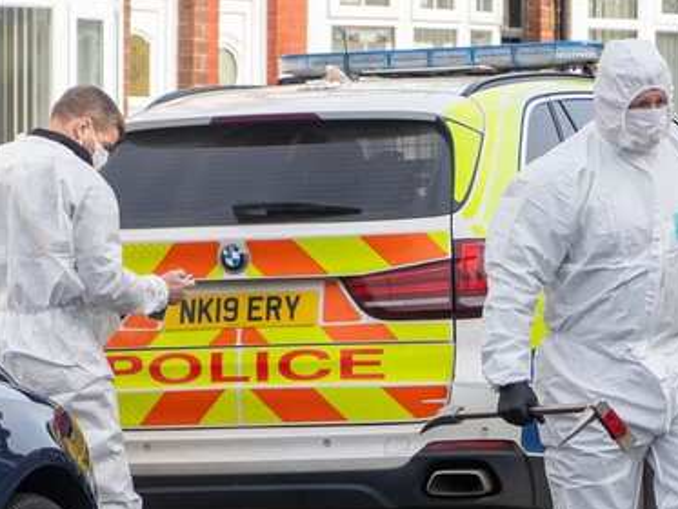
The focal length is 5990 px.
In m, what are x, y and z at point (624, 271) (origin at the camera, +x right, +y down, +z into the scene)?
(0.72, 0.04, 15.14)

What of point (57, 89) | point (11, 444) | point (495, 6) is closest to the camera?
point (11, 444)

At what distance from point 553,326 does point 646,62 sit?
0.73m

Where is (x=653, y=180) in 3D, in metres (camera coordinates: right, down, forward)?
(0.81, -0.19, 15.38)

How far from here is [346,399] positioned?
1823cm

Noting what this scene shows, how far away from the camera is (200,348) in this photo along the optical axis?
18594 mm

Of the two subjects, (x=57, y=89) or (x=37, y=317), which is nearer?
(x=37, y=317)

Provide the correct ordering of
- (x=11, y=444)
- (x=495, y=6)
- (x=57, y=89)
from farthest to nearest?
1. (x=495, y=6)
2. (x=57, y=89)
3. (x=11, y=444)

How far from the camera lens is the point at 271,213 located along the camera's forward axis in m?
18.6

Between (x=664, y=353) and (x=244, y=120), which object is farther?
(x=244, y=120)

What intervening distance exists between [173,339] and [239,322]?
0.97ft

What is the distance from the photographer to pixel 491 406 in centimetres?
1798

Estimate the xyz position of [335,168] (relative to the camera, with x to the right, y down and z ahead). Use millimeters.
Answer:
(-11, -270, 18766)

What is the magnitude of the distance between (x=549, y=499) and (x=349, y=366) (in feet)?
2.39

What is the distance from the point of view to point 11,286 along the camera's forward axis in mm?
17766

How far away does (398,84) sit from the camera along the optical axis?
65.3 ft

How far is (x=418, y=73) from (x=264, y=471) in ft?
11.0

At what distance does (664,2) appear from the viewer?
56439 mm

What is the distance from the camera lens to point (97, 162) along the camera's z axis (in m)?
18.3

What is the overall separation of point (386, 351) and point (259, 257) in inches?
21.7

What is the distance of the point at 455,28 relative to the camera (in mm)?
50377

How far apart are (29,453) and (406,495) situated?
12.1 feet

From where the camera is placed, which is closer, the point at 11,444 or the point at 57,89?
the point at 11,444
